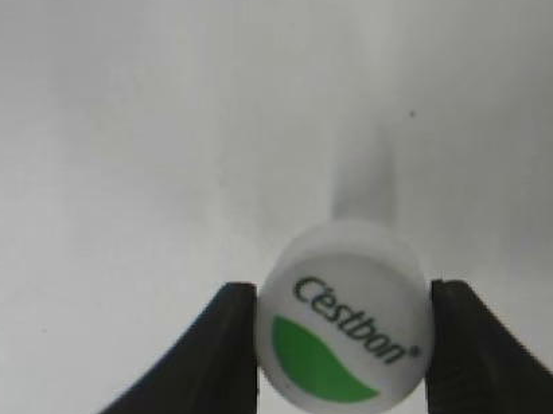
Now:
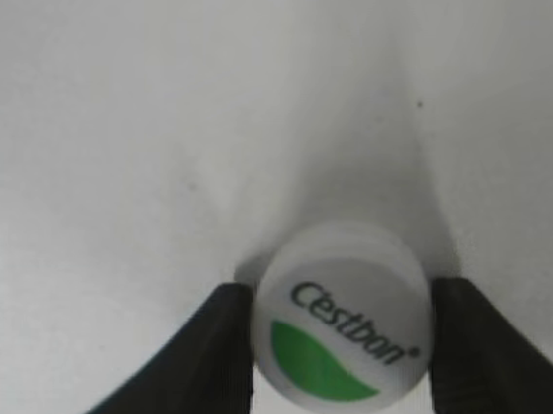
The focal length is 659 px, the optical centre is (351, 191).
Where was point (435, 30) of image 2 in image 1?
[423, 46]
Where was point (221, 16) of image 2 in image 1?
[243, 34]
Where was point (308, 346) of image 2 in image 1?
moved
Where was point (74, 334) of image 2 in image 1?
[108, 311]
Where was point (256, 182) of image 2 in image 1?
[270, 176]
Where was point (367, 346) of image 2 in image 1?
moved
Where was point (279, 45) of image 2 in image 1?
[291, 58]
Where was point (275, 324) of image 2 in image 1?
moved
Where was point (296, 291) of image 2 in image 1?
moved
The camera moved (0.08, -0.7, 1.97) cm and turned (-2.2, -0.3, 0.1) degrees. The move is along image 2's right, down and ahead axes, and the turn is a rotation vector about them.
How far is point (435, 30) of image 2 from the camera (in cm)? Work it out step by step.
In image 1: (423, 46)
Lens distortion: small
Without the rotation = (423, 46) rotated by (2.2, 0.3, -0.1) degrees = (427, 19)
Parallax in y = 19 − 30 = -11 px
Pixels from centre = 19 − 191 = -172 px
Depth = (focal length × move down − pixels from centre × move ahead) ÷ parallax = (659 × (-0.7) − (-172) × 1.97) ÷ (-11) = (-461.3 − (-338.84)) ÷ (-11) = -122.46 ÷ (-11) = 11.1 cm
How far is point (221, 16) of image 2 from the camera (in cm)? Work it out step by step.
In image 1: (243, 34)
Lens distortion: small
Without the rotation = (243, 34) rotated by (2.2, 0.3, -0.1) degrees = (245, 7)
Parallax in x = 245 − 221 = 24 px
Pixels from centre = 245 − 351 = -106 px
Depth = (focal length × move right − pixels from centre × move ahead) ÷ parallax = (659 × 0.08 − (-106) × 1.97) ÷ 24 = (52.72 − (-208.82)) ÷ 24 = 261.54 ÷ 24 = 10.9 cm
